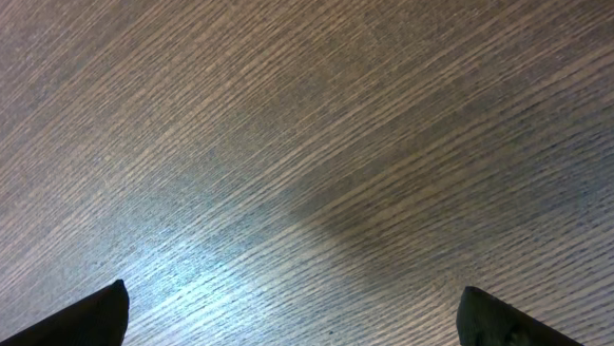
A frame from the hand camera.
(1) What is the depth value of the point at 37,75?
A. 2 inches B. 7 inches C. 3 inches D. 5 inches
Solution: B
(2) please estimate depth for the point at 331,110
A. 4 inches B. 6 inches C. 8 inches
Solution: B
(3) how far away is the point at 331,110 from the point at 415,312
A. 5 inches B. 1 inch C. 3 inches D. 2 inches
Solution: C
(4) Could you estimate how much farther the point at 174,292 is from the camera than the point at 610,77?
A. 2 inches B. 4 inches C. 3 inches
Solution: A
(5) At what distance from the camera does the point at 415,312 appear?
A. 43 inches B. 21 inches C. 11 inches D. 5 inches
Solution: D
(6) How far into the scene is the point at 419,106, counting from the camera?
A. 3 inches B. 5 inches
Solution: B
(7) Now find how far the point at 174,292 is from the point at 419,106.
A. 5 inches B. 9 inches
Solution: A
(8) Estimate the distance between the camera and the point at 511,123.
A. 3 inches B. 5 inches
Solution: B
